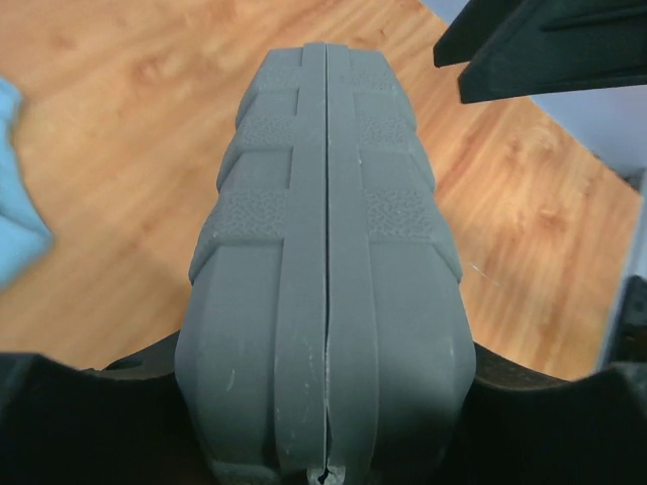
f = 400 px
> Estimate depth: pixel (458, 108). Answer in inches.
19.6
> What distance separates pixel (290, 186) from the camera in inches?
3.2
> If I drew a straight line from pixel (379, 72) to pixel (89, 223), how long would it be in inches?
11.3
> What is the distance between the camera and pixel (89, 223) in inches?
12.2
> Estimate the distance from the camera to pixel (301, 88). Answer in inches.
4.0
> What's the straight distance from pixel (458, 108) over to pixel (406, 55) in inches?
3.7
> For this image, determine the depth of pixel (29, 127). Answer in inches.
12.5
> Can you tell me which is farther away, pixel (379, 72) or pixel (406, 55)?
pixel (406, 55)
